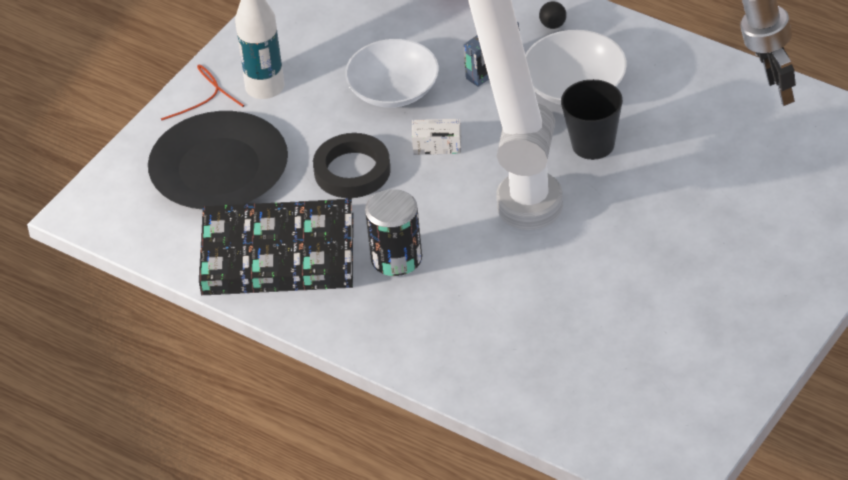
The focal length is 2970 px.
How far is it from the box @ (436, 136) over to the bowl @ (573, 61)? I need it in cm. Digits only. 28
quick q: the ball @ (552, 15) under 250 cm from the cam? no
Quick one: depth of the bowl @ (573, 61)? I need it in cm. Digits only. 451
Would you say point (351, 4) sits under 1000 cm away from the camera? yes
